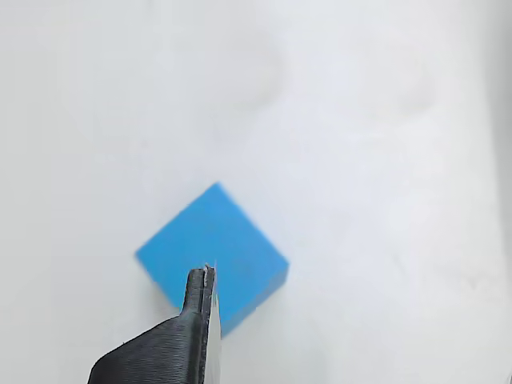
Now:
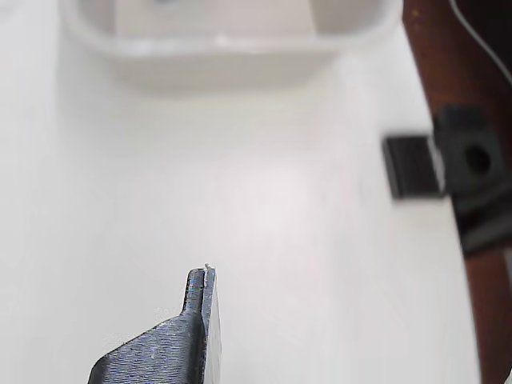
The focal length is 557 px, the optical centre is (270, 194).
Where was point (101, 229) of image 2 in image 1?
out of view
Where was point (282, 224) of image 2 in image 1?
out of view
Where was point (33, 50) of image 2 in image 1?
[461, 168]
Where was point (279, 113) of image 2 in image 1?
out of view
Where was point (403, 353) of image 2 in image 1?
out of view
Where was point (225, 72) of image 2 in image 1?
out of view
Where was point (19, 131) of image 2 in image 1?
[457, 283]
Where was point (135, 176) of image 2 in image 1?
out of view
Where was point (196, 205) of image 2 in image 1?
out of view
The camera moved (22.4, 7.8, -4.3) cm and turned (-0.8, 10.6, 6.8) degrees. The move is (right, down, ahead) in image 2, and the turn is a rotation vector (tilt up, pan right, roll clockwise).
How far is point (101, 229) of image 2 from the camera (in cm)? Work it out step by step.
In image 1: out of view, so can't triangulate
Depth by eye: about 33.0 cm
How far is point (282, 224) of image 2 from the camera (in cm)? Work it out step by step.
In image 1: out of view, so can't triangulate
Depth by eye: about 35.3 cm
